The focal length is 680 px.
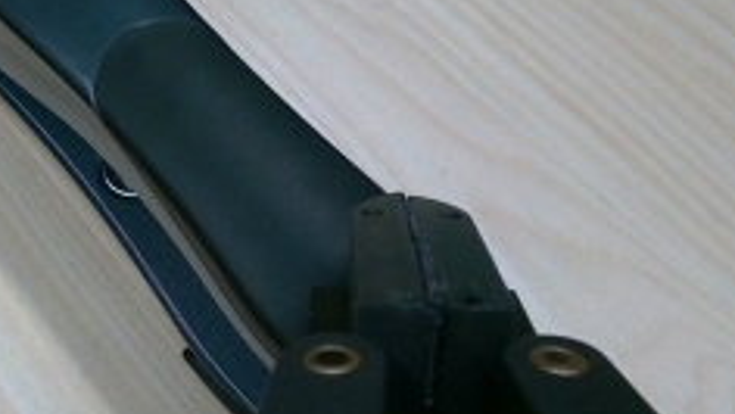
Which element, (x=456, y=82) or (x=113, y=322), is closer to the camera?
(x=113, y=322)

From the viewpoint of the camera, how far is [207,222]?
112mm

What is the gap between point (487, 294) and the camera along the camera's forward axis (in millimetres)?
82

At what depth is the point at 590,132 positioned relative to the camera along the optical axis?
22.4 centimetres

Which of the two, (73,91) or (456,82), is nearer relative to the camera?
(73,91)

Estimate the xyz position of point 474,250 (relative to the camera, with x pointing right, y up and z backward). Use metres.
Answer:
(0.014, -0.006, -0.093)

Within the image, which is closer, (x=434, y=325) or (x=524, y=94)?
(x=434, y=325)

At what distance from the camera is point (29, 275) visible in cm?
18.0

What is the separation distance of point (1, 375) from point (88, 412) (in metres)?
0.025

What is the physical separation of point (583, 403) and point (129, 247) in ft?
0.448

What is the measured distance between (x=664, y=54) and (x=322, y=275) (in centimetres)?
19.0

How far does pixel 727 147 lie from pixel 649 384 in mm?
89

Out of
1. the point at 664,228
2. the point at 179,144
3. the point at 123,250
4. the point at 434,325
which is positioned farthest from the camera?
the point at 664,228

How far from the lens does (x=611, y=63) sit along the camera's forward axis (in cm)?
23.8

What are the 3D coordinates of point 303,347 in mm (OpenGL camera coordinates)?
(-7, -15, -74)

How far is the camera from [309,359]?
0.239 feet

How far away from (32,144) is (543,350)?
0.173 m

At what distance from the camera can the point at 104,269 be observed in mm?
184

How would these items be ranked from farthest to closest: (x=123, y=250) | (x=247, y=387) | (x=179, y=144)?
(x=123, y=250) > (x=247, y=387) > (x=179, y=144)

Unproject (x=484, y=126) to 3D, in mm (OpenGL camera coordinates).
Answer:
(37, 26, -220)

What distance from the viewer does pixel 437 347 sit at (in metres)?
0.080

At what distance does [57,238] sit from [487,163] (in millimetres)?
129

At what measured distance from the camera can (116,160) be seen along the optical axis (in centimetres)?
14.3
